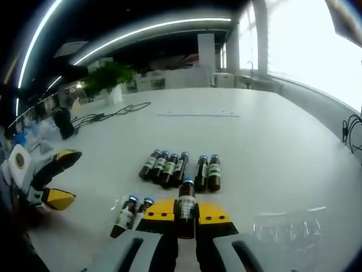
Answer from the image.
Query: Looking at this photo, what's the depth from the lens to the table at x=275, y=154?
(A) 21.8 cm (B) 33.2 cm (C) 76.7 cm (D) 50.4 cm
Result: (A) 21.8 cm
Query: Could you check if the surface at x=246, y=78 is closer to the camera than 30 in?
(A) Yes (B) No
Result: (B) No
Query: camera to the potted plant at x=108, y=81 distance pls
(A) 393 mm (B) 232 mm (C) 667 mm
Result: (C) 667 mm
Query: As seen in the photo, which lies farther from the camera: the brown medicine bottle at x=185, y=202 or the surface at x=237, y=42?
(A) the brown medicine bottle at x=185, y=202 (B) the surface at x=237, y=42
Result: (B) the surface at x=237, y=42
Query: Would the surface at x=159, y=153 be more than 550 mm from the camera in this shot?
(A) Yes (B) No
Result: (B) No
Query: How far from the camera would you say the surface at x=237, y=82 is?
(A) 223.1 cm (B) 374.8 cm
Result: (A) 223.1 cm
